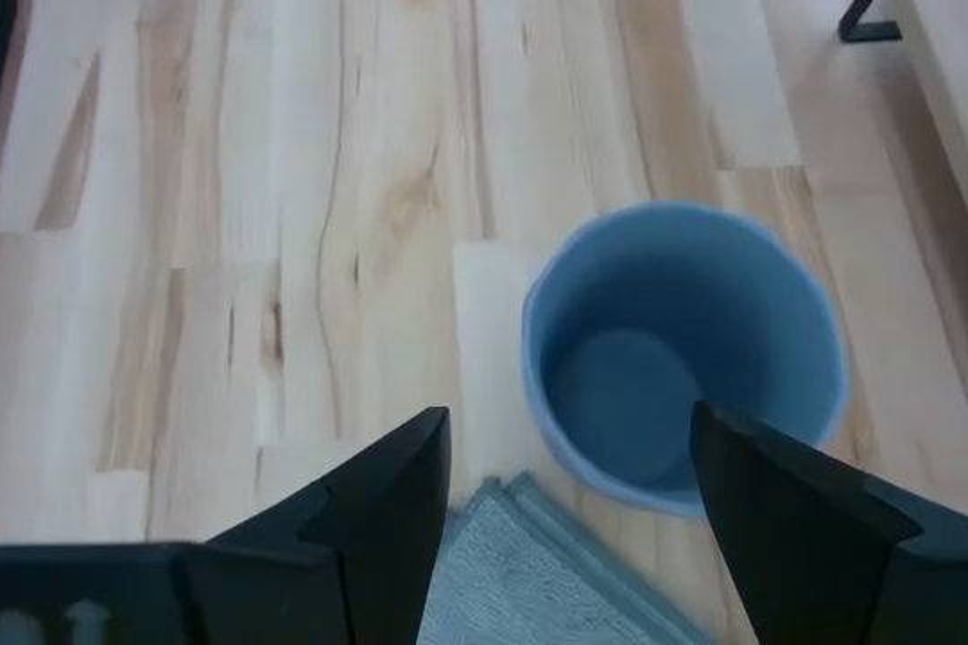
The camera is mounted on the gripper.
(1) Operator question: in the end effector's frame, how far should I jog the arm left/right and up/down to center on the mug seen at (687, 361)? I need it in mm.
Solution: The alignment correction needed for the mug seen at (687, 361) in the gripper's frame is 63 millimeters to the right and 42 millimeters down.
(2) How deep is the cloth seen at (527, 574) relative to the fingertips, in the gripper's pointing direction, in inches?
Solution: Roughly 3.1 inches.
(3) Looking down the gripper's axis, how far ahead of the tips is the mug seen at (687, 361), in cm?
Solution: The mug seen at (687, 361): 13.2 centimeters.
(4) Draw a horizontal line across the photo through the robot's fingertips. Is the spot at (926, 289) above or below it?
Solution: The spot at (926, 289) appears above the robot's fingertips in the photo.
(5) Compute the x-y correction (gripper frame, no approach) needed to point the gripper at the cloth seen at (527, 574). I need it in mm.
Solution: You'd move 6 millimeters to the left and 109 millimeters down.
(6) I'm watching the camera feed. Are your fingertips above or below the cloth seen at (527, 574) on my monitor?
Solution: In the photo, the fingertips are above the cloth seen at (527, 574).
